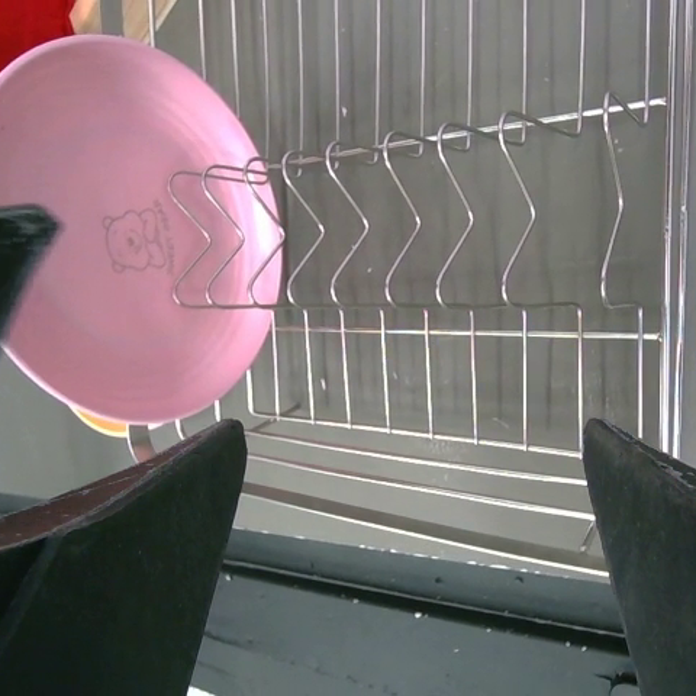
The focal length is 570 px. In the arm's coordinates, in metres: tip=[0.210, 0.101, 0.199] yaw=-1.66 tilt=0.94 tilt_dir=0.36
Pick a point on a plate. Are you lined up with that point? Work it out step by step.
Plate: pixel (94, 276)
Spot straight below the gripper: (590, 373)
Gap right in the image ~ -0.226 m
Gap up in the image ~ 0.051 m
Image right, in the arm's axes = (cos(yaw), sin(yaw)) = (cos(-1.66), sin(-1.66)) = (-0.089, -0.996)
Image up, in the arm's axes = (-sin(yaw), cos(yaw)) = (0.996, -0.089)
Move = gap right * image right + gap up * image up = -0.226 * (-0.089, -0.996) + 0.051 * (0.996, -0.089) = (0.071, 0.221) m
Goal = tip + move = (0.210, 0.101) + (0.071, 0.221) = (0.281, 0.322) m
Distance to move = sqrt(0.071**2 + 0.221**2) = 0.232 m
Lined up (within 0.02 m)? 0.232 >= 0.02, so no
